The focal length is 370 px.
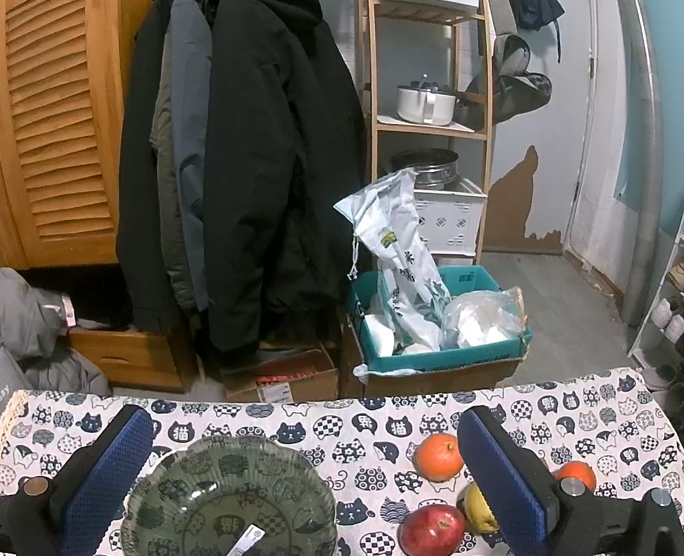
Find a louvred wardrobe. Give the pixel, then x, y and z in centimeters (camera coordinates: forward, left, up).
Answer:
(17, 93), at (49.0, 68.3, 42.5)

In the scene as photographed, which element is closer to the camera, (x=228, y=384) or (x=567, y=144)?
(x=228, y=384)

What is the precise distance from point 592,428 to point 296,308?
62.5cm

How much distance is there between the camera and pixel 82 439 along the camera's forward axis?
402mm

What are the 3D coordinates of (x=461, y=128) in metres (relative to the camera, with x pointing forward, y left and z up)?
(0.856, -0.309, 0.381)

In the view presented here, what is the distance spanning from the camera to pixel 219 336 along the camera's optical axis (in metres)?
0.670

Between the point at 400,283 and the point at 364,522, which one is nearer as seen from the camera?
the point at 364,522

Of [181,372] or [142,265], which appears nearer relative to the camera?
[142,265]

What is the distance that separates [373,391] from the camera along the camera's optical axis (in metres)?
0.664

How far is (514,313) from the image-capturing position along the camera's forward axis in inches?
26.13

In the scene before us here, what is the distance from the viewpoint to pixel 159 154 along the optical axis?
21.80 inches

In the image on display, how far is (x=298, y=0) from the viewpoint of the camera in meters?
0.580

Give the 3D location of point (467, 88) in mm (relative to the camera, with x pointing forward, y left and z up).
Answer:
(901, -363, 531)

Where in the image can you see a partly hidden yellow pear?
[479, 508]

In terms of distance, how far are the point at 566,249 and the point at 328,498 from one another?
2.026 m

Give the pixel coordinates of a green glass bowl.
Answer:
(229,531)

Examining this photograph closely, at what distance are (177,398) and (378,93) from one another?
1053 millimetres

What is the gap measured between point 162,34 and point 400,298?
2.244ft

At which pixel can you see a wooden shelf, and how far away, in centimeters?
(429, 131), 80.2 centimeters

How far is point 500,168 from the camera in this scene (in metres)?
1.621

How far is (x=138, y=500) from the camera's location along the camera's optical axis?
33.7 centimetres
